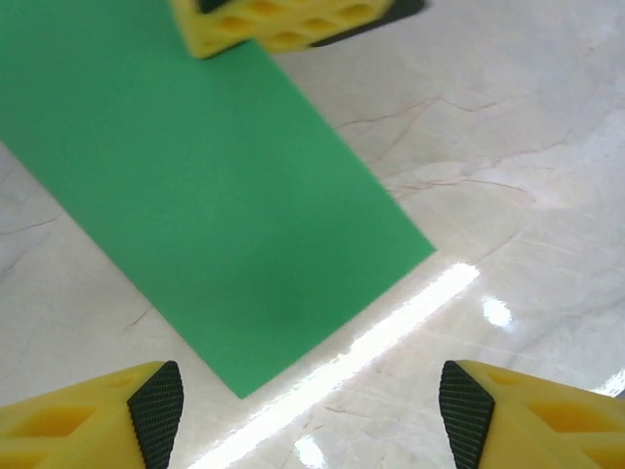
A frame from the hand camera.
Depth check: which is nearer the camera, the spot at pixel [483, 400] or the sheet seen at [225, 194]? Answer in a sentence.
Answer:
The spot at pixel [483, 400] is closer.
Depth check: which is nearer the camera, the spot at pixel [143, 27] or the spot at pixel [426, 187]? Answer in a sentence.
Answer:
The spot at pixel [143, 27] is closer.
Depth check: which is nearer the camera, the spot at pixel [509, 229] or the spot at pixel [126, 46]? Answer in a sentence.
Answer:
The spot at pixel [126, 46] is closer.
